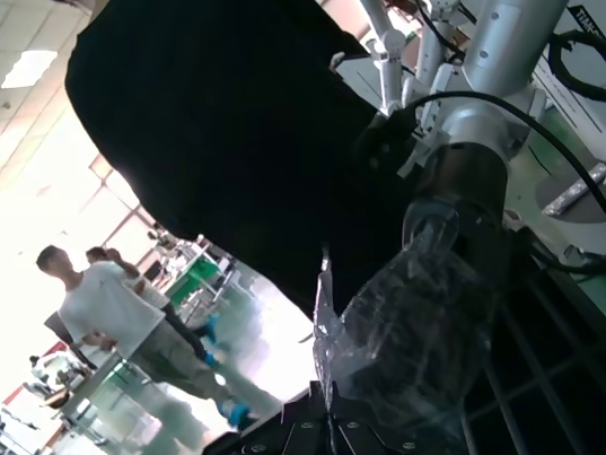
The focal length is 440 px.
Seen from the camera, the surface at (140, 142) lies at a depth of 26.9 in.
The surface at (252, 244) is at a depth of 29.2 in.
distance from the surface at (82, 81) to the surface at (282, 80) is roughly 11.9 in
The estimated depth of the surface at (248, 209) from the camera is 28.1 in.
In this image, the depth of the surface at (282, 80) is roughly 26.3 in.
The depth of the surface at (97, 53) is 25.3 in.
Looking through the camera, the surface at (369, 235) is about 28.7 in away.
